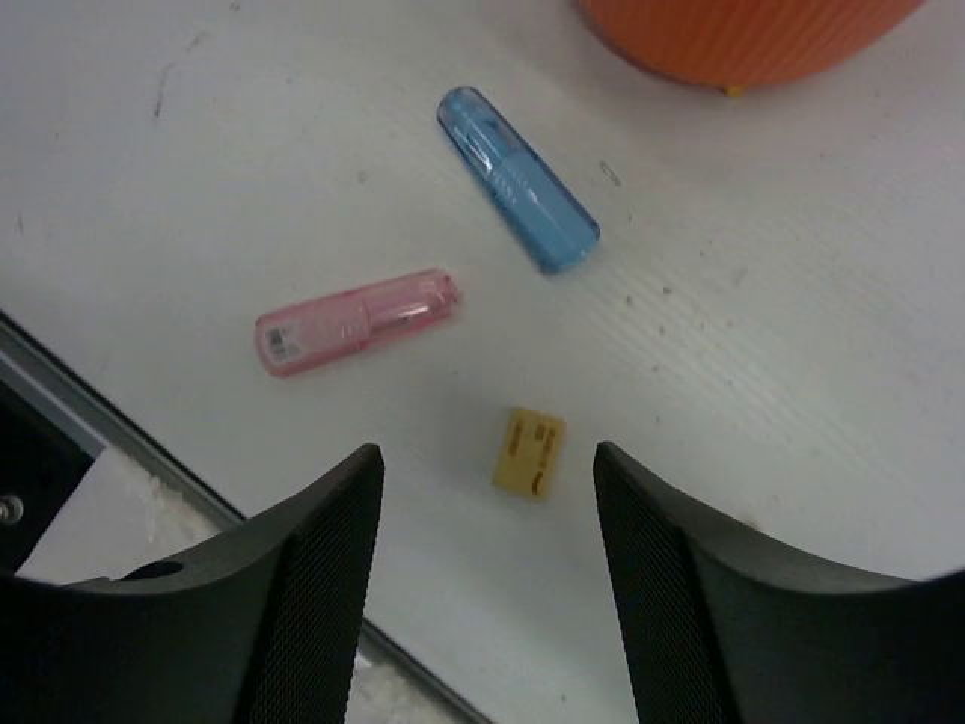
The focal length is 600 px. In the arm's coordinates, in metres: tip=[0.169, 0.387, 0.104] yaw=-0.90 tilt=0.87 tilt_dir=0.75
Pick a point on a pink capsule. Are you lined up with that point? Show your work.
Pink capsule: at (359, 323)
Where the gripper would land if lowered vertically: (512, 414)
Offset right in the picture ~ -0.060 m
Offset up in the picture ~ 0.036 m
Picture right, in the arm's axes = (cos(yaw), sin(yaw)) = (cos(-0.90), sin(-0.90)) = (0.622, -0.783)
Picture up, in the arm's axes = (-sin(yaw), cos(yaw)) = (0.783, 0.622)
Move = offset right * picture right + offset up * picture up = -0.060 * (0.622, -0.783) + 0.036 * (0.783, 0.622) = (-0.009, 0.069) m
Goal = tip + move = (0.169, 0.387) + (-0.009, 0.069) = (0.160, 0.456) m
Length of the move = sqrt((-0.009)**2 + 0.069**2) = 0.070 m
Lined up (within 0.02 m)? 0.070 >= 0.02, so no
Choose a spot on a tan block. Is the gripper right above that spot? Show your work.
Tan block: at (528, 453)
Where the gripper would land if lowered vertically: (512, 414)
Offset right in the picture ~ 0.007 m
Offset up in the picture ~ -0.016 m
Picture right, in the arm's axes = (cos(yaw), sin(yaw)) = (cos(-0.90), sin(-0.90)) = (0.622, -0.783)
Picture up, in the arm's axes = (-sin(yaw), cos(yaw)) = (0.783, 0.622)
Move = offset right * picture right + offset up * picture up = 0.007 * (0.622, -0.783) + (-0.016) * (0.783, 0.622) = (-0.008, -0.015) m
Goal = tip + move = (0.169, 0.387) + (-0.008, -0.015) = (0.161, 0.372) m
Length of the move = sqrt((-0.008)**2 + (-0.015)**2) = 0.017 m
Lined up (within 0.02 m)? 0.017 < 0.02, so yes
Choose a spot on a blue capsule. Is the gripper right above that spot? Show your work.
Blue capsule: at (516, 178)
Where the gripper would land if lowered vertically: (512, 414)
Offset right in the picture ~ 0.002 m
Offset up in the picture ~ 0.091 m
Picture right, in the arm's axes = (cos(yaw), sin(yaw)) = (cos(-0.90), sin(-0.90)) = (0.622, -0.783)
Picture up, in the arm's axes = (-sin(yaw), cos(yaw)) = (0.783, 0.622)
Move = offset right * picture right + offset up * picture up = 0.002 * (0.622, -0.783) + 0.091 * (0.783, 0.622) = (0.072, 0.055) m
Goal = tip + move = (0.169, 0.387) + (0.072, 0.055) = (0.241, 0.442) m
Length of the move = sqrt(0.072**2 + 0.055**2) = 0.091 m
Lined up (within 0.02 m)? 0.091 >= 0.02, so no
